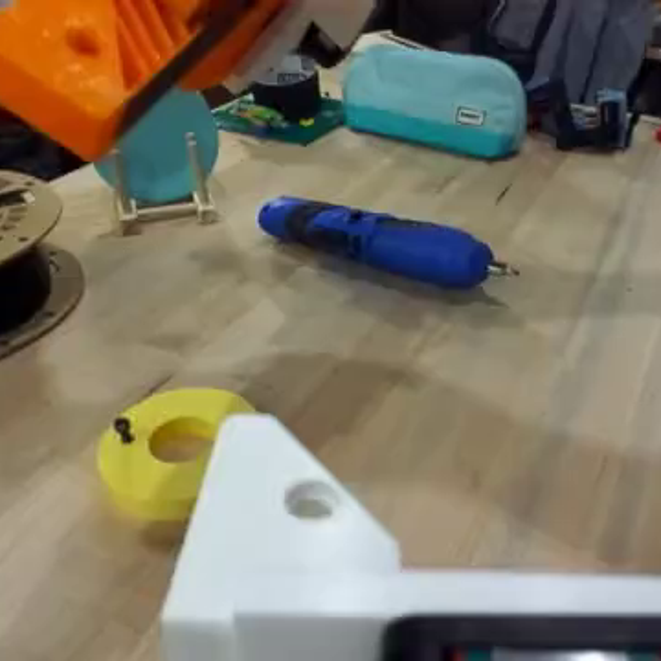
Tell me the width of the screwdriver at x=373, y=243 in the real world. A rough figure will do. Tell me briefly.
I'd put it at 5 centimetres.

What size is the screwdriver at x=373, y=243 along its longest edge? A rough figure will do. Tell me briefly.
That's around 21 centimetres.

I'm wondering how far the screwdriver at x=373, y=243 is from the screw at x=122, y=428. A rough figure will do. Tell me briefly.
About 25 centimetres apart.

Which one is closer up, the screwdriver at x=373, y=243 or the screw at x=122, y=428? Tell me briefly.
The screw is the nearer one.

